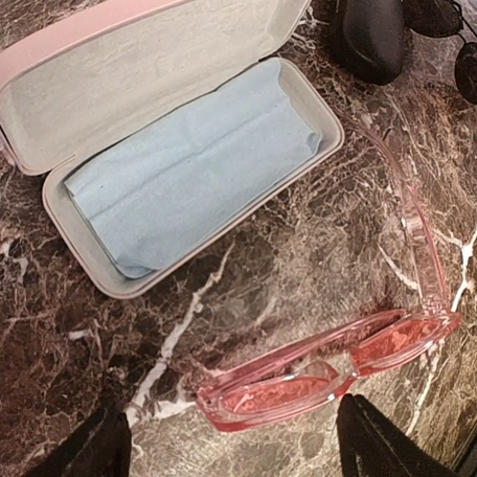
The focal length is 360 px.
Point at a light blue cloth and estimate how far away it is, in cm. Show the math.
Location: (159, 191)
Edge pixels: (167, 115), (228, 221)
Size in pixels = sqrt((228 - 167)**2 + (221 - 115)**2) = 122 px
Physical size ~ 6.0 cm
Depth = focal length * physical size / size in pixels = 360 * 6.0 / 122 = 17.7 cm
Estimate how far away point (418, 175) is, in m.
0.239
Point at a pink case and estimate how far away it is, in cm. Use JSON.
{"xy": [108, 69], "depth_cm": 13.5}
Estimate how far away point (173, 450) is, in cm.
14.9
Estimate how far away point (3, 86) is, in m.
0.087
